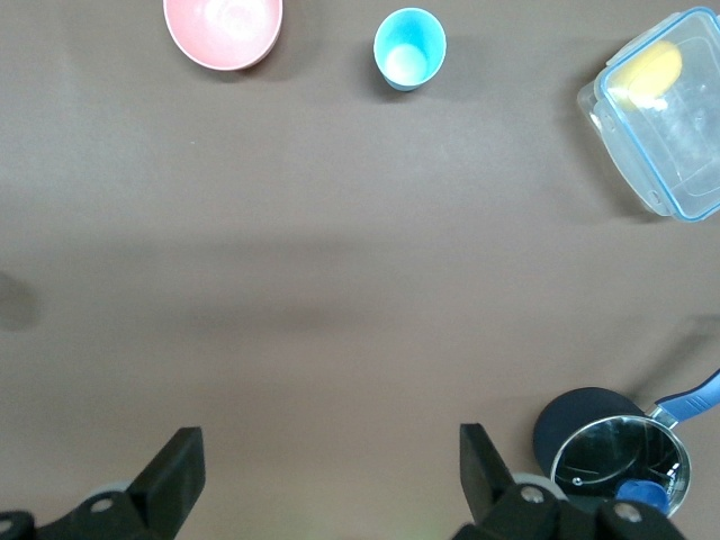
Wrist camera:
Q1. camera to the black pot seen at (611, 452) distance pls
A. 150 mm
B. 78 mm
C. 555 mm
D. 289 mm
A1. C. 555 mm

Q2. Measure the straight-line distance from the black pot seen at (611, 452) to point (456, 282).
A. 208 mm
B. 294 mm
C. 415 mm
D. 147 mm
A2. B. 294 mm

Q3. What distance is point (442, 408) from the camera at?
A. 625 mm
B. 345 mm
C. 190 mm
A3. A. 625 mm

Q4. Where along the depth axis is point (360, 146), counting from the camera?
A. 1119 mm
B. 558 mm
A4. B. 558 mm

Q5. Is it more than 240 mm from the camera to point (456, 282)?
A. Yes
B. No
A5. A. Yes

Q6. What's the spatial distance between point (360, 146) and point (431, 413)?
A. 686 mm
B. 385 mm
A6. B. 385 mm

Q7. What depth would a depth sensor at the camera report for point (92, 222)?
A. 159 mm
B. 593 mm
C. 383 mm
D. 247 mm
A7. B. 593 mm

